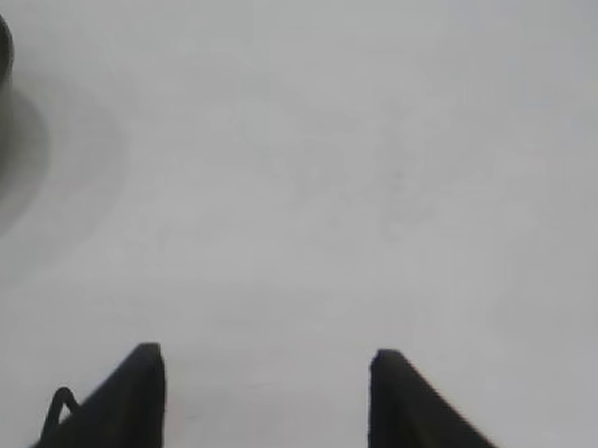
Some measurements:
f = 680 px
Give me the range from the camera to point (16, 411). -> 303 mm
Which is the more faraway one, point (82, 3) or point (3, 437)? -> Point (82, 3)
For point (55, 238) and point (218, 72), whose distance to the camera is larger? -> Point (218, 72)
